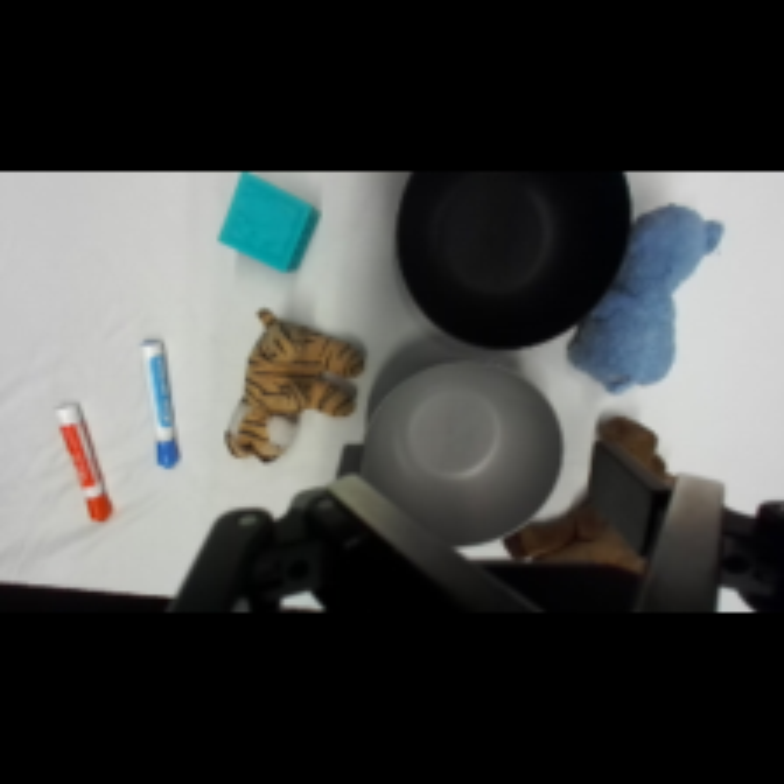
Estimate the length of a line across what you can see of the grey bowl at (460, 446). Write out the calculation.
Physical size ≈ 17.2 cm
Edge pixels: (395, 390), (541, 504)
Size in pixels = √((541 − 395)² + (504 − 390)²) = 185 px
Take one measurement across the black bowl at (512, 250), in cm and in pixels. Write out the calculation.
Physical size ≈ 17.4 cm
Edge pixels: (400, 260), (621, 260)
Size in pixels = 621 − 400 = 221 px
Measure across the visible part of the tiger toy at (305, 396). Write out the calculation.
Physical size ≈ 9.3 cm
Edge pixels: (246, 381), (351, 408)
Size in pixels = √((351 − 246)² + (408 − 381)²) = 108 px
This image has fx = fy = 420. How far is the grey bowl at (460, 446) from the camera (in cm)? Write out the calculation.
Depth = focal length × physical size / size in pixels = 420 × 17.2 / 185 = 39.0 cm
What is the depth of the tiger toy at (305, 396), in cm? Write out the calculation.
Depth = focal length × physical size / size in pixels = 420 × 9.3 / 108 = 36.2 cm
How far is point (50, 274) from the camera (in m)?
0.375
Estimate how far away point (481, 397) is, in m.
0.408
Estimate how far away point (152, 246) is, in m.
0.371
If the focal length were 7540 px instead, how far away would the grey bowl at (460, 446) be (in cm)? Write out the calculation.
Depth = focal length × physical size / size in pixels = 7540 × 17.2 / 185 = 701.0 cm
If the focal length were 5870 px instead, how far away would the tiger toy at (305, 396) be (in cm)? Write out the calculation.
Depth = focal length × physical size / size in pixels = 5870 × 9.3 / 108 = 505.5 cm
